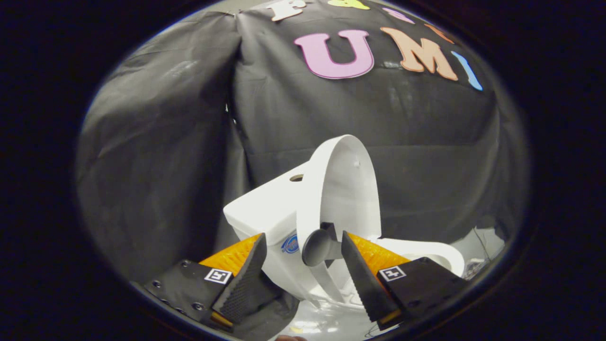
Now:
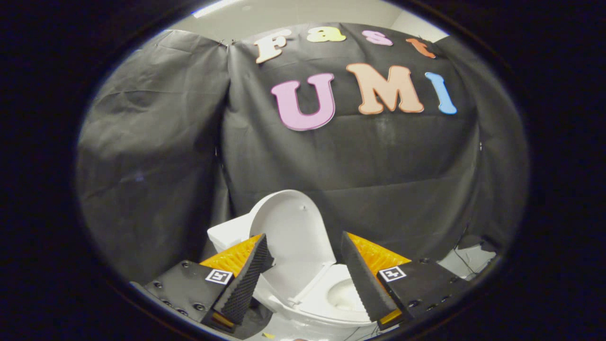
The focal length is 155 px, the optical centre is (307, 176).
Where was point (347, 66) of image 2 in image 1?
[381, 28]
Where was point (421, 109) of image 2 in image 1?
[455, 78]
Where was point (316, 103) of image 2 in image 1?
[350, 54]
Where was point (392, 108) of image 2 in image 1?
[431, 70]
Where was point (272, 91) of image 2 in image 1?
[296, 42]
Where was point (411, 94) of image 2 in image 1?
[445, 64]
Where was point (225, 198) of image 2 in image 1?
[240, 160]
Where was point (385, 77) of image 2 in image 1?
[420, 45]
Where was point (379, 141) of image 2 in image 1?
[421, 100]
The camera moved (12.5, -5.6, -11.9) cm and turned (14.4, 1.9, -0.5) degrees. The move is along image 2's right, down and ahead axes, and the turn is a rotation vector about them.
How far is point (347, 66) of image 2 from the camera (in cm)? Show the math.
Match in image 1: (381, 28)
Lens distortion: too large to triangulate
Estimated depth ~ 56.0 cm
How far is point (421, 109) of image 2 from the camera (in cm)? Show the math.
Match in image 1: (455, 78)
Lens distortion: too large to triangulate
Estimated depth ~ 54.5 cm
